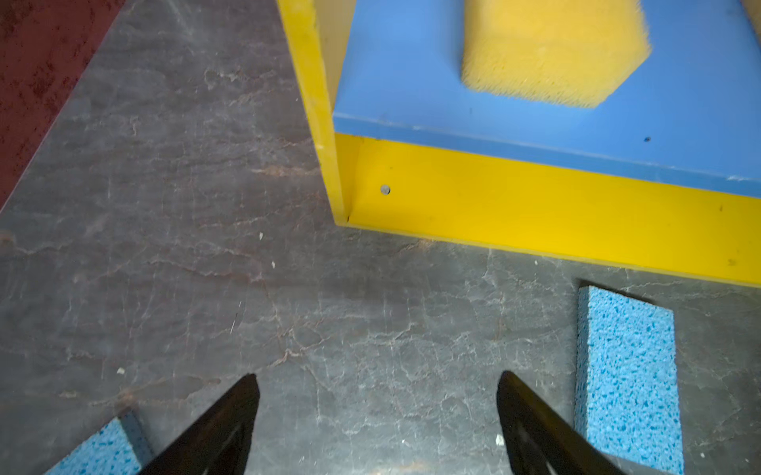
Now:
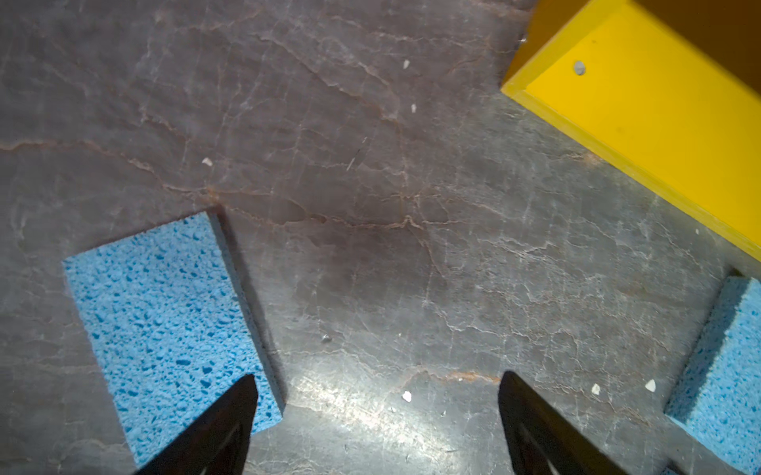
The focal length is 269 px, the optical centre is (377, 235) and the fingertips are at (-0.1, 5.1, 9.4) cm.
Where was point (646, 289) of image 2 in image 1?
[511, 328]
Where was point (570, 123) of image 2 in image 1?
[394, 228]
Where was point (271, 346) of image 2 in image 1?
out of view
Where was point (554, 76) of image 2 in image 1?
[367, 202]
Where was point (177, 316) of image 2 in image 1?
out of view
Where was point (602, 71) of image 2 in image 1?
[403, 185]
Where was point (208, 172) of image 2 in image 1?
[122, 379]
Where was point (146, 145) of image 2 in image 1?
[72, 377]
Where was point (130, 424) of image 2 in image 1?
out of view
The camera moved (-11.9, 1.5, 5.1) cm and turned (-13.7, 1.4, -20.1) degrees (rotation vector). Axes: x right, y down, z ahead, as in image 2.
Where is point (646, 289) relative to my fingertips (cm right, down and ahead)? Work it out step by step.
In image 1: (511, 328)
Lens distortion: small
Corrected for the turn = (511, 328) rotated by (13.7, -1.4, 20.1) degrees = (468, 296)
Shift in x = 468 - 646 = -178 px
Pixels from centre = 468 - 377 = 91 px
Depth = (focal length * move right - pixels from centre * move ahead) / shift = (269 * (-11.9) - 91 * 5.1) / (-178) = (-3201.1 - 464.1) / (-178) = -3665.2 / (-178) = 20.6 cm
Right of the camera ≈ 20.7 cm
Down from the camera ≈ 3.9 cm
Offset = (right, down, depth) - fingertips = (20.7, 3.9, 20.6) - (-0.1, 5.1, 9.4) = (20.8, -1.2, 11.2) cm
Between the fingers? no
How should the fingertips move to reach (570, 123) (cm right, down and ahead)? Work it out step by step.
In image 1: (394, 228)
Lens distortion: small
Corrected for the turn = (394, 228) rotated by (13.7, -1.4, 20.1) degrees = (401, 169)
Shift in x = 401 - 570 = -169 px
Pixels from centre = 401 - 377 = 24 px
Depth = (focal length * move right - pixels from centre * move ahead) / shift = (269 * (-11.9) - 24 * 5.1) / (-169) = (-3201.1 - 122.4) / (-169) = -3323.5 / (-169) = 19.7 cm
Right of the camera ≈ 14.2 cm
Down from the camera ≈ -7.7 cm
Offset = (right, down, depth) - fingertips = (14.2, -7.7, 19.7) - (-0.1, 5.1, 9.4) = (14.3, -12.8, 10.3) cm
Between the fingers? no
